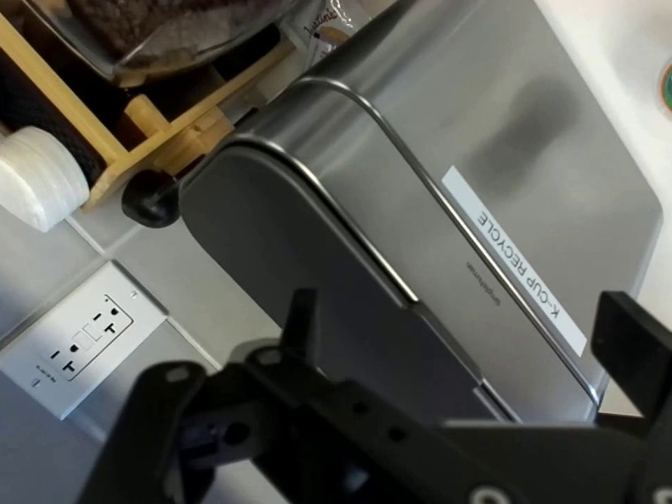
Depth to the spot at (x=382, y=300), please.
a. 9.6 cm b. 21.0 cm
b

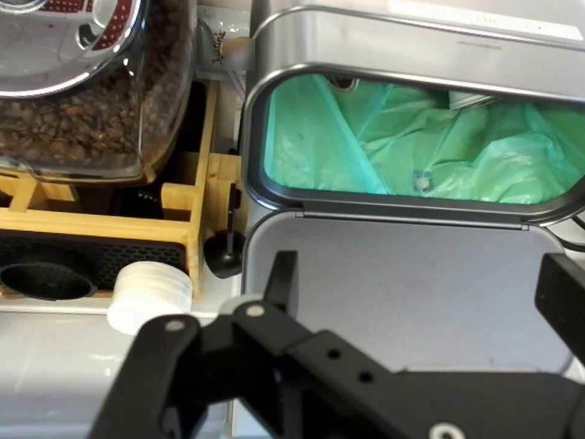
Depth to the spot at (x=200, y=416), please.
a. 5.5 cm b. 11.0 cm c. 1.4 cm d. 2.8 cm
b

